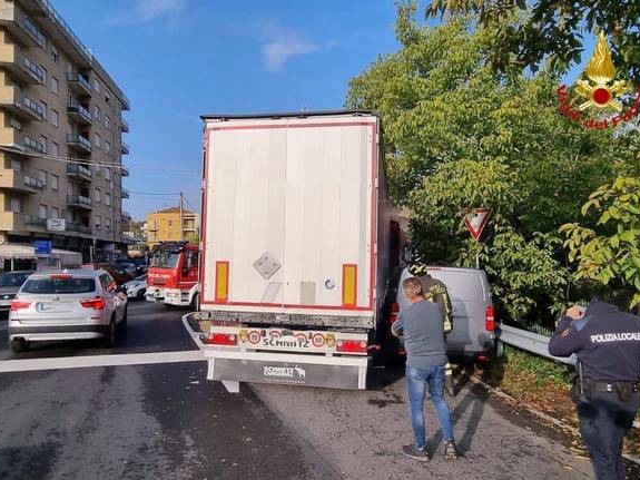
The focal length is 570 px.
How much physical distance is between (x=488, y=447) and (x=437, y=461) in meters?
0.74

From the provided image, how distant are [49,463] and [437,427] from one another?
3.78 meters

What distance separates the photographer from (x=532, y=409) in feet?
22.7

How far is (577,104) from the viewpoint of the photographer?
5.13m

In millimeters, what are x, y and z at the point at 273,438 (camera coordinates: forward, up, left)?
(5566, -1948, 459)

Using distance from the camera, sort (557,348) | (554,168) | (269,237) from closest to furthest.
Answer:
(557,348) < (269,237) < (554,168)

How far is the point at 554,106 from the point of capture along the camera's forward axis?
35.2ft

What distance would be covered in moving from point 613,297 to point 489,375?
16.7 feet

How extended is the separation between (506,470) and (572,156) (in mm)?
7221

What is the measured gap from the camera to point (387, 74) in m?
17.4

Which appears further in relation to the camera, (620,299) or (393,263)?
(393,263)

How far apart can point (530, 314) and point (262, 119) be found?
26.6 ft

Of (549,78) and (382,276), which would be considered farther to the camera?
(549,78)

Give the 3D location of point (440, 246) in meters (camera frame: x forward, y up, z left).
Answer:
(12.33, -0.15, -2.62)

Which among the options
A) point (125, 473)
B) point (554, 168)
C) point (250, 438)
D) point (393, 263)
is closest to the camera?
point (125, 473)

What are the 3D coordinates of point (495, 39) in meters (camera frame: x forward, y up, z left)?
(5.40, 1.92, -1.68)

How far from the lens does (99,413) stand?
644 centimetres

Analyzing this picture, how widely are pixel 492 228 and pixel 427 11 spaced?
656cm

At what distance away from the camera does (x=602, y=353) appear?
12.2 ft

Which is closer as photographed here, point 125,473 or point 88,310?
point 125,473

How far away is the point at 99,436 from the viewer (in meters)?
5.65

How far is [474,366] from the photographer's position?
9.47 meters

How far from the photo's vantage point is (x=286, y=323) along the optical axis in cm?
712
